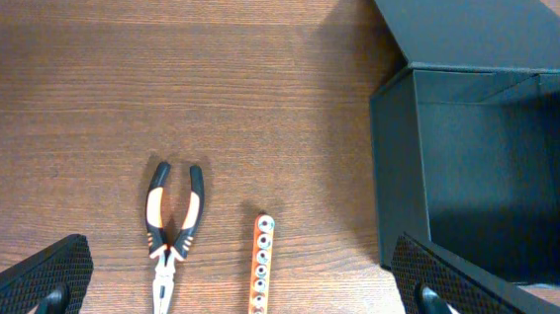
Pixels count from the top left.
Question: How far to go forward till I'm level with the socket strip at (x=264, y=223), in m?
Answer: approximately 0.170 metres

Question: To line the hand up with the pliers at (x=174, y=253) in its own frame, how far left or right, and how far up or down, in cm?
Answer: left by 6.5 centimetres and down by 15.7 centimetres

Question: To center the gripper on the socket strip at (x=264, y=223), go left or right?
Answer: right

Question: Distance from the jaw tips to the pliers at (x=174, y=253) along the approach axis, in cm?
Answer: approximately 14.9 centimetres

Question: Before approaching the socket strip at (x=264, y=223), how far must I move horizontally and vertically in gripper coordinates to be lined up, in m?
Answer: right by 0.020 metres and down by 0.139 metres

